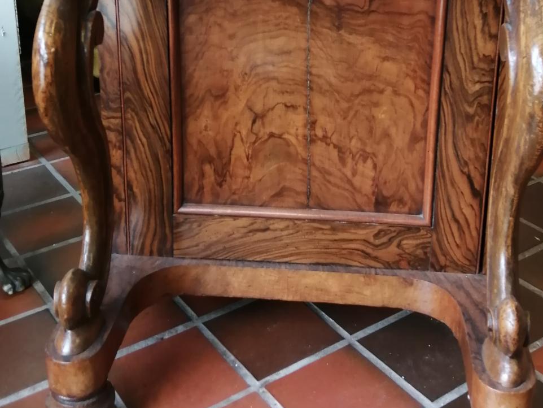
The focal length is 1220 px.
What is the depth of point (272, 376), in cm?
136.4
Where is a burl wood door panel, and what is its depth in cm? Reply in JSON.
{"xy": [302, 82], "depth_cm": 135.2}
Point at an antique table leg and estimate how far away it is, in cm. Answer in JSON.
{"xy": [75, 124], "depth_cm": 121.0}
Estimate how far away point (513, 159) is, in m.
1.163
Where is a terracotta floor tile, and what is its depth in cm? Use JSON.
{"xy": [342, 400], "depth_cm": 132.7}
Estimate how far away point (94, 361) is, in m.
1.237
